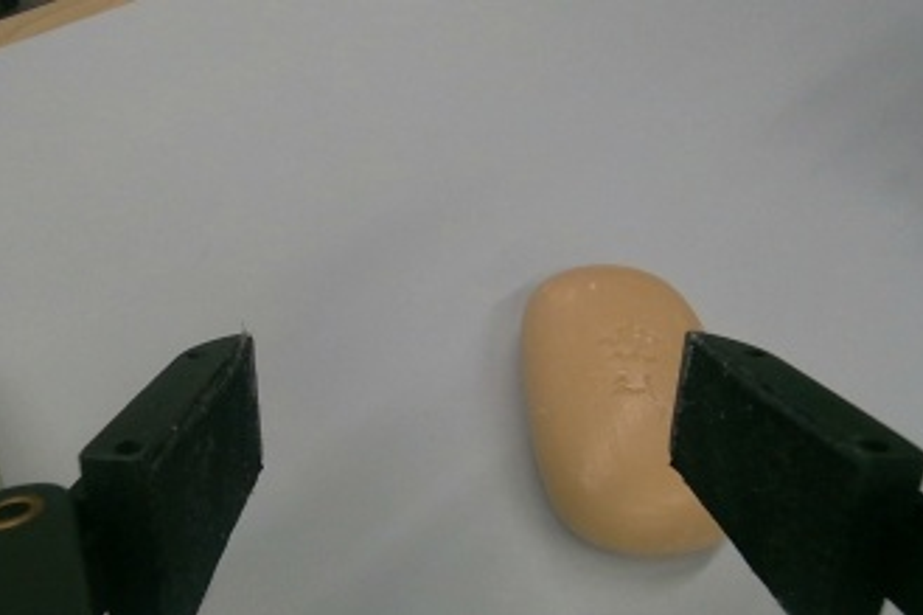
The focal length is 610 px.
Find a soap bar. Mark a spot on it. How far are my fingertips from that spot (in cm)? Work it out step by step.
Where the fingertips would meet: pixel (456, 377), depth ≈ 11.4 cm
Soap bar: pixel (607, 315), depth ≈ 17.9 cm
Ahead = object depth − fingertip depth = 17.9 − 11.4 = 6.5 cm
Right of the fingertips ≈ 5.0 cm
Down from the fingertips ≈ -1.4 cm
Distance = √(ahead² + right² + down²) = √(6.5² + 5.0² + (-1.4)²) = 8.3 cm
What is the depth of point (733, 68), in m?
0.285
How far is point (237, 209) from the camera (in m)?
0.242
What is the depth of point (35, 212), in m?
0.244
